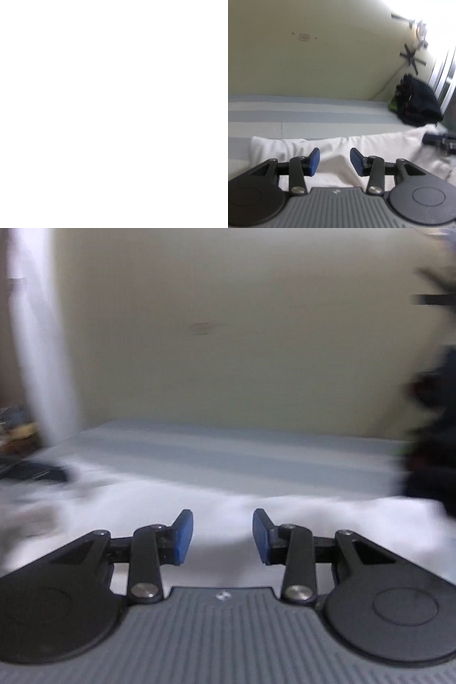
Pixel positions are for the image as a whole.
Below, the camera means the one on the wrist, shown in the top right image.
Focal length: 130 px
Work out how far point 372,111 is from the camera's viewpoint. Round it.
Answer:
46 cm
How far is point 241,125 from where the picture was taken? Round it.
Answer:
25 cm
Guess how far the striped bed near 280,112 is from the lens. Round it.
Answer:
33 cm
